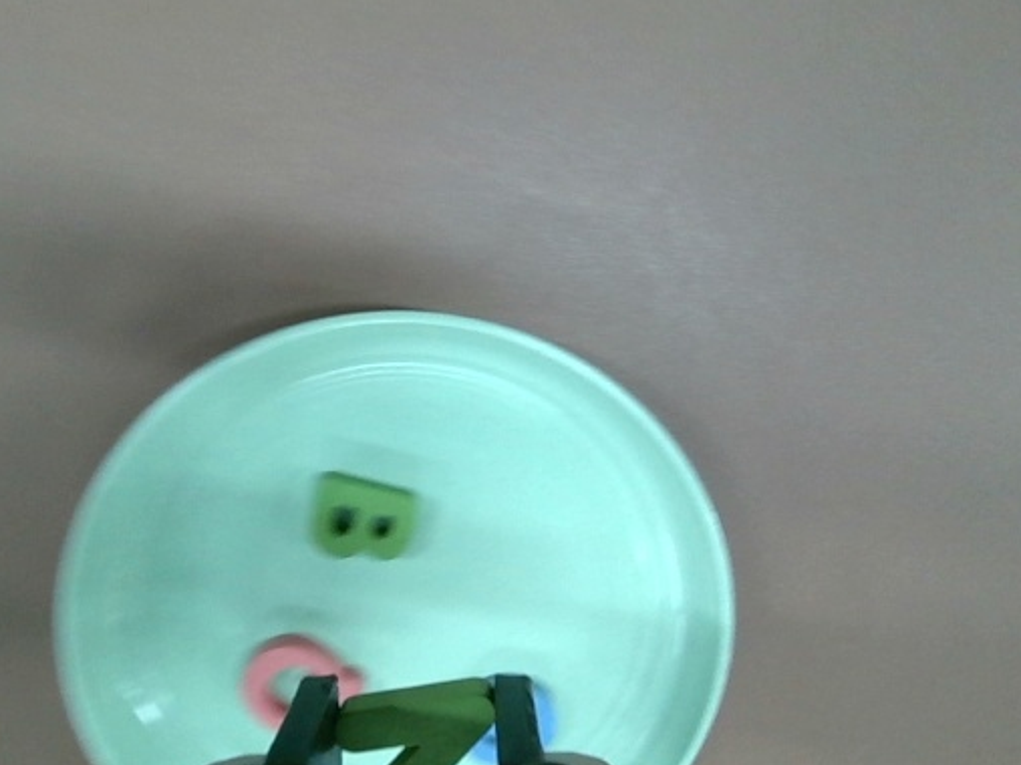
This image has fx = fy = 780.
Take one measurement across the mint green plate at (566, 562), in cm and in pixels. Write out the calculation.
Real size ≈ 19.0 cm
Edges: (61, 567), (725, 551)
Size in the image = √((725 - 61)² + (567 - 551)²) = 664 px
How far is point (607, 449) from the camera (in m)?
0.236
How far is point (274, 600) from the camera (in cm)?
24.6
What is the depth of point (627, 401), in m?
0.216
